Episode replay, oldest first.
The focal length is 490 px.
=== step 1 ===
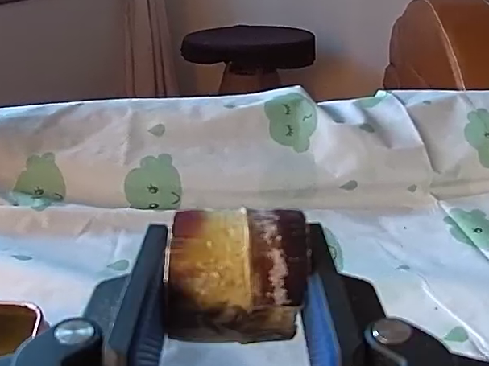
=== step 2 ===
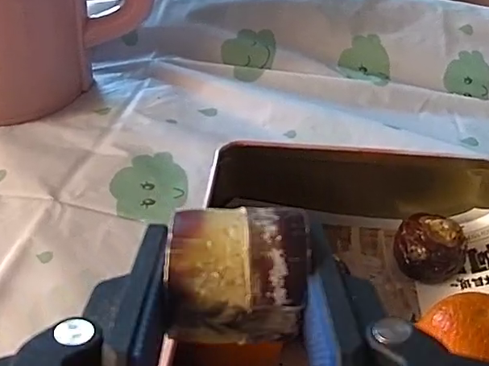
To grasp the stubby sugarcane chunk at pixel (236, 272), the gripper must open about 2.9 cm.
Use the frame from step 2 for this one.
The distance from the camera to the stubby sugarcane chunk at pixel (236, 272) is 9.6 cm.
